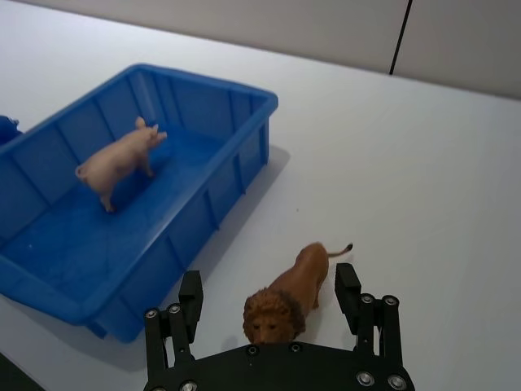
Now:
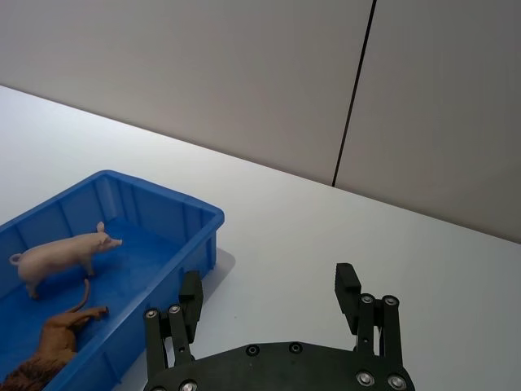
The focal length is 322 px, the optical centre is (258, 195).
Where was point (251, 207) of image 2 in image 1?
[300, 101]
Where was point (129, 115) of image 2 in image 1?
[152, 15]
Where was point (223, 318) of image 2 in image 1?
[283, 211]
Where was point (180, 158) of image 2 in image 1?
[214, 57]
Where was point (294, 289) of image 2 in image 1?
[357, 180]
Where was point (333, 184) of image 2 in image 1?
[390, 72]
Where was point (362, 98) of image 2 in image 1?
out of view
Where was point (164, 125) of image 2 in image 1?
[191, 23]
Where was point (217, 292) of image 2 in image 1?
[274, 186]
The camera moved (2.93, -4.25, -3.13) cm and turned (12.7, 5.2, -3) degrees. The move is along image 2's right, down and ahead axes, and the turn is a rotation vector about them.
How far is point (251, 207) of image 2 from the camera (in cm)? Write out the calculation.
Same point in image 1: (300, 101)
Lens distortion: small
Without the rotation = (300, 101) rotated by (-12.7, -5.2, 3) degrees = (272, 177)
Shift in y = 177 - 207 = -30 px
Pixels from centre = 177 - 195 = -18 px
Depth = (focal length * move down - pixels from centre * move ahead) / shift = (322 * (-4.25) - (-18) * (-3.13)) / (-30) = (-1368.5 - 56.34) / (-30) = -1424.84 / (-30) = 47.5 cm
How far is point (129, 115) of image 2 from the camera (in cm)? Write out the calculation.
Same point in image 1: (152, 15)
Lens distortion: small
Without the rotation = (152, 15) rotated by (-12.7, -5.2, 3) degrees = (137, 90)
Shift in y = 90 - 115 = -25 px
Pixels from centre = 90 - 195 = -105 px
Depth = (focal length * move down - pixels from centre * move ahead) / shift = (322 * (-4.25) - (-105) * (-3.13)) / (-25) = (-1368.5 - 328.65) / (-25) = -1697.15 / (-25) = 67.9 cm
